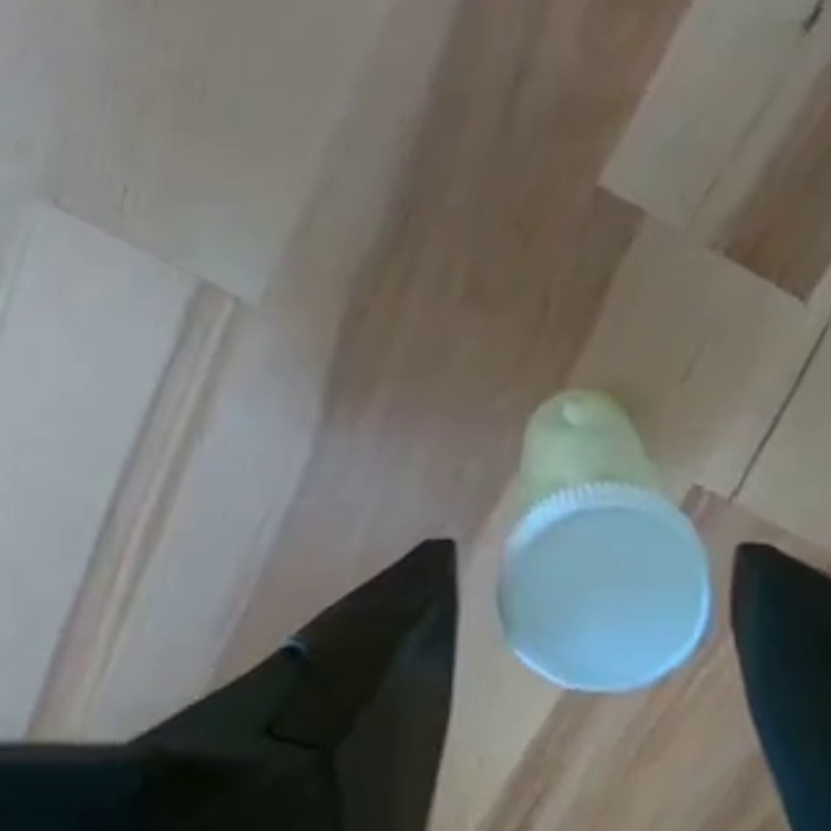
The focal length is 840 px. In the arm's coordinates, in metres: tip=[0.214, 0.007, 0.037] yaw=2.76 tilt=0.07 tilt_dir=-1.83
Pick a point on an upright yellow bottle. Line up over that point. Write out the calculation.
Upright yellow bottle: pixel (592, 558)
Going straight down, the gripper lands at: (611, 583)
Error right in the picture ≈ -0.004 m
Error up in the picture ≈ 0.007 m
Picture right, in the arm's axes = (cos(yaw), sin(yaw)) = (cos(2.76), sin(2.76)) = (-0.928, 0.372)
Picture up, in the arm's axes = (-sin(yaw), cos(yaw)) = (-0.372, -0.928)
Move = error right × picture right + error up × picture up = -0.004 × (-0.928, 0.372) + 0.007 × (-0.372, -0.928) = (0.001, -0.008) m
Target = tip + move = (0.214, 0.007) + (0.001, -0.008) = (0.215, -0.001) m
Length of the move = √(0.001² + (-0.008)²) = 0.008 m
Lined up before the move (within 0.02 m)? 0.008 < 0.02, so yes
